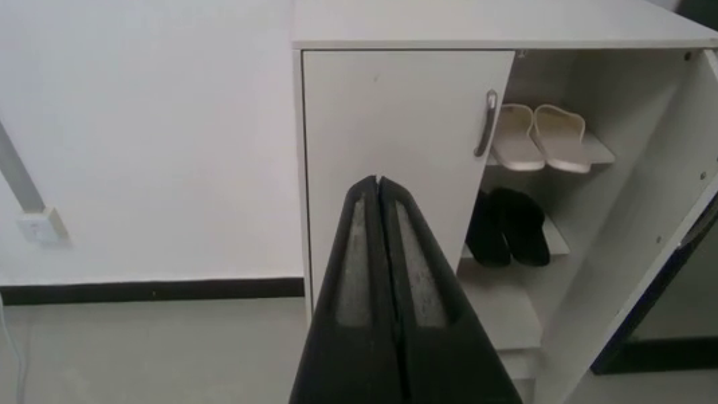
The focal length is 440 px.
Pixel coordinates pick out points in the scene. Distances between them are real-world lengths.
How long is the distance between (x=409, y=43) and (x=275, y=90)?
37.7 centimetres

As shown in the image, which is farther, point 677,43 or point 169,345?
point 169,345

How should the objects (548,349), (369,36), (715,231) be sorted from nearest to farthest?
(369,36), (715,231), (548,349)

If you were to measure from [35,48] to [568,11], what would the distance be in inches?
32.29

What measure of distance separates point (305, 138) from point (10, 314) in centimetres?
105.2

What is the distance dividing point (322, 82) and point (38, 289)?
39.26 inches

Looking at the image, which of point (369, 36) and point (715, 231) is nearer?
point (369, 36)

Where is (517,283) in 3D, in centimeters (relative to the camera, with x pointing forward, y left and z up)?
(105.7, -37.6, -19.6)

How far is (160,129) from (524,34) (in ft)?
2.124

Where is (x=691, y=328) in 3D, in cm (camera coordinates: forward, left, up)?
(103.2, -76.8, -29.2)

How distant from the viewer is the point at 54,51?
0.710 metres

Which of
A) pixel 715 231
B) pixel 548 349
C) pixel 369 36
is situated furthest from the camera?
pixel 548 349

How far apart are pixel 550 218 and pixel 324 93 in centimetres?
62.4

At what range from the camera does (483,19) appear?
0.549 m

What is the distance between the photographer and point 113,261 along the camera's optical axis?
1.021m

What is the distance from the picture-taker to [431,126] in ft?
1.832

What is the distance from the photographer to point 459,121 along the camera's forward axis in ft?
1.839

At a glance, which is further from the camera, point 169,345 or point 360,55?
point 169,345

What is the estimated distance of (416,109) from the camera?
21.22 inches

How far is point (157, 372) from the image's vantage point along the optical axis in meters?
0.996

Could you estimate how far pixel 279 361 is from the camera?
3.386 feet

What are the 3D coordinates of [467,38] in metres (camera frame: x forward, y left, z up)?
(0.494, -0.120, 0.181)

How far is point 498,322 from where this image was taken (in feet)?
3.223
